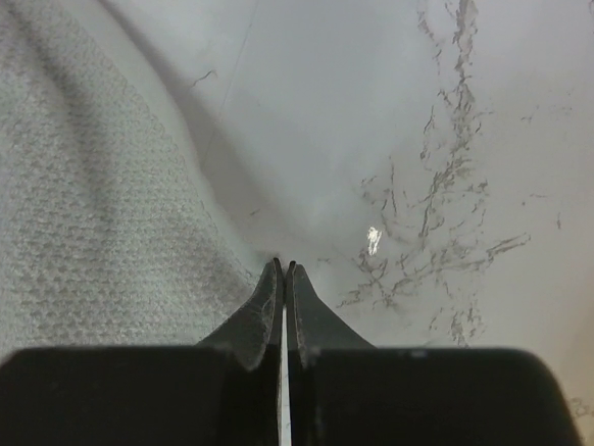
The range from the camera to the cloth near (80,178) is 16.6 cm.
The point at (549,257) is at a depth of 17.1 cm.
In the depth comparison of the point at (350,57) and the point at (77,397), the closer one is the point at (77,397).
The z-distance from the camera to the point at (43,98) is 16.3 cm.
